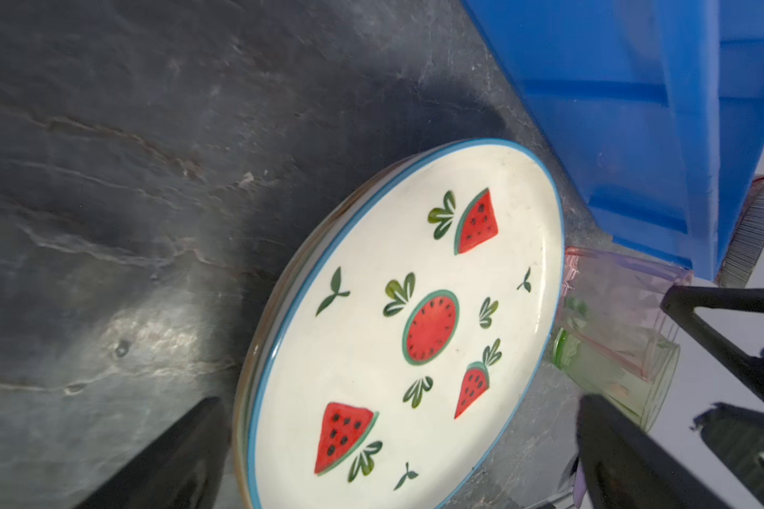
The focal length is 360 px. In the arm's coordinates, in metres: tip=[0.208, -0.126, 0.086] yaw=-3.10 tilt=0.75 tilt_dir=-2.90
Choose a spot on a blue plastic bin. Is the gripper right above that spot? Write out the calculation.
Blue plastic bin: at (640, 7)
Spot straight below the gripper: (297, 330)
Offset right in the image ≈ 0.106 m
Offset up in the image ≈ 0.101 m
Image right, in the arm's axes = (cos(yaw), sin(yaw)) = (cos(-3.10), sin(-3.10)) = (-0.999, -0.042)
Image up, in the arm's axes = (-sin(yaw), cos(yaw)) = (0.042, -0.999)
Move = offset right · image right + offset up · image up = 0.106 · (-0.999, -0.042) + 0.101 · (0.042, -0.999) = (-0.102, -0.105) m
Goal = tip + move = (0.208, -0.126) + (-0.102, -0.105) = (0.106, -0.231) m
Distance to move = √((-0.102)² + (-0.105)²) = 0.146 m
Lined up (within 0.02 m)? 0.146 ≥ 0.02, so no
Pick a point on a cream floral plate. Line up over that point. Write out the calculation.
Cream floral plate: at (411, 333)
Spot straight below the gripper: (297, 330)
Offset right in the image ≈ 0.061 m
Offset up in the image ≈ -0.033 m
Image right, in the arm's axes = (cos(yaw), sin(yaw)) = (cos(-3.10), sin(-3.10)) = (-0.999, -0.042)
Image up, in the arm's axes = (-sin(yaw), cos(yaw)) = (0.042, -0.999)
Move = offset right · image right + offset up · image up = 0.061 · (-0.999, -0.042) + (-0.033) · (0.042, -0.999) = (-0.062, 0.030) m
Goal = tip + move = (0.208, -0.126) + (-0.062, 0.030) = (0.146, -0.096) m
Distance to move = √((-0.062)² + 0.030²) = 0.069 m
Lined up before the move (within 0.02 m)? 0.069 ≥ 0.02, so no
